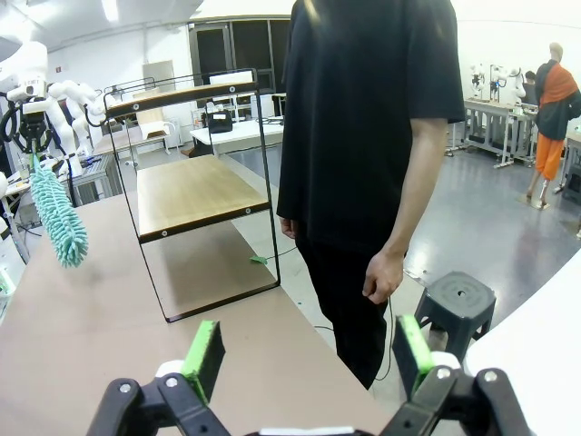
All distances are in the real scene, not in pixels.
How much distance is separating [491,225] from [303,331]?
2.459m

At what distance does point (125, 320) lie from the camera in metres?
0.509

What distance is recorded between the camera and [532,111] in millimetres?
3079

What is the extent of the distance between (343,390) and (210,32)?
693.8 cm

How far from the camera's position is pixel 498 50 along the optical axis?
391.3cm

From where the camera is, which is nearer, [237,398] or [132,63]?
[237,398]

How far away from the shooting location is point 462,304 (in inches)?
41.60

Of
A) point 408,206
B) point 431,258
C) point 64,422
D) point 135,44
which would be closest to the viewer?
point 64,422

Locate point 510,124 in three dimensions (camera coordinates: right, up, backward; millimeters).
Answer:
(2963, 1393, -3572)

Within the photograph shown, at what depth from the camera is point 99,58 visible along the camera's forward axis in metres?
4.623

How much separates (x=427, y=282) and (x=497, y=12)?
16.129 ft

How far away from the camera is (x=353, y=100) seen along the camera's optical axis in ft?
1.781

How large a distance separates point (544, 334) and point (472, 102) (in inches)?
164.97

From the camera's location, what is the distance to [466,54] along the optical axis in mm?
4347

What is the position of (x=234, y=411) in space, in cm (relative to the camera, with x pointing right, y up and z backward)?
(-7.0, -22.3, -35.2)

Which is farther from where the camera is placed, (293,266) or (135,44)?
(135,44)

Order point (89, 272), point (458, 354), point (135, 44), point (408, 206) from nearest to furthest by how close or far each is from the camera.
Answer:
point (408, 206)
point (89, 272)
point (458, 354)
point (135, 44)

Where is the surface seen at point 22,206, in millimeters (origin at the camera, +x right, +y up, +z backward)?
(-2242, 177, -2054)

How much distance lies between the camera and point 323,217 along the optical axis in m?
0.671

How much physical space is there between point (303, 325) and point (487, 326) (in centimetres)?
104.6

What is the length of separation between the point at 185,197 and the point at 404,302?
1.475 meters

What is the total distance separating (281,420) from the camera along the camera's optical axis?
1.112ft

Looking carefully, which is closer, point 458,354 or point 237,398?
point 237,398
